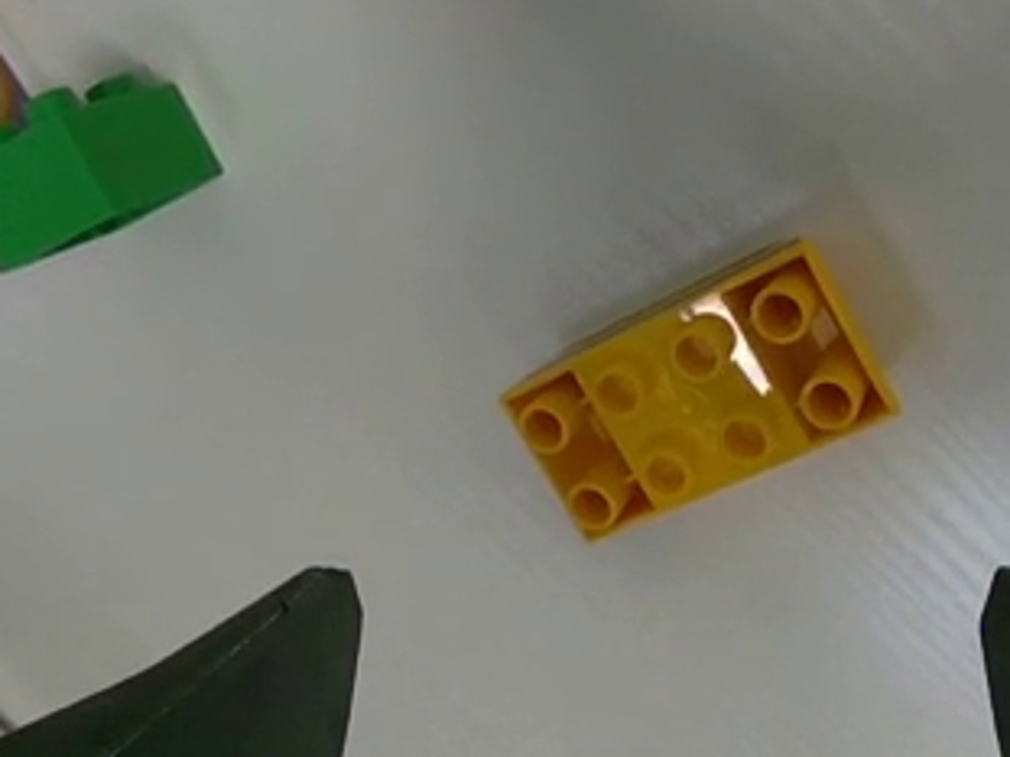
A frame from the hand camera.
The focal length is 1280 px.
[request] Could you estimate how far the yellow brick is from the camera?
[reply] Approximately 211 mm.
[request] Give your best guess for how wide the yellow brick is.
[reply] Approximately 33 mm.
